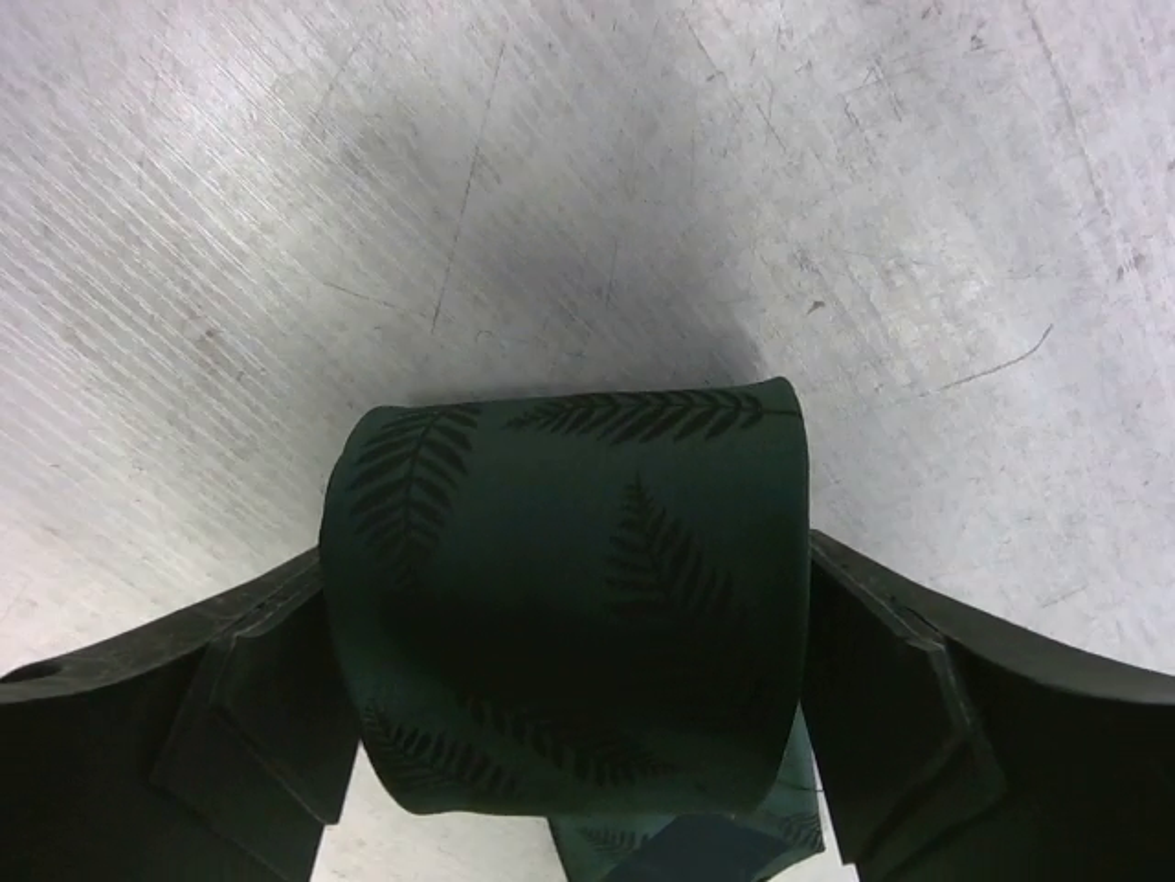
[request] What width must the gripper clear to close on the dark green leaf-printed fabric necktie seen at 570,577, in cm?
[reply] 6.4 centimetres
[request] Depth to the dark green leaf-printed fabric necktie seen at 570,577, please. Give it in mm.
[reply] 95 millimetres
